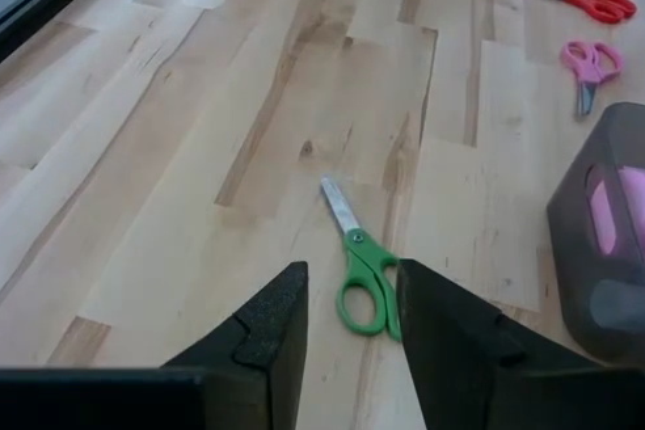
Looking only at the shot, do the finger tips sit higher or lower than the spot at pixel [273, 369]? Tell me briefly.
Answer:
The finger tips are higher in the shot.
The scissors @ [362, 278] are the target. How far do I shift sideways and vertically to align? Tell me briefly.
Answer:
Approximately 0.7 inches right and 3.0 inches down.
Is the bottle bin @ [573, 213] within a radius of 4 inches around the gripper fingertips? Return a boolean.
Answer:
false
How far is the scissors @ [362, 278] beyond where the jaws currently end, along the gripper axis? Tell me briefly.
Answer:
The scissors @ [362, 278] are 5.2 inches ahead.
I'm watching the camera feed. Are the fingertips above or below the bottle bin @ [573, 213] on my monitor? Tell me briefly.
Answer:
In the image, the fingertips are below the bottle bin @ [573, 213].
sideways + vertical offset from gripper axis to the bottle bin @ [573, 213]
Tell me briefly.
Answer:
Move the gripper 6.0 inches right and 1.6 inches down.
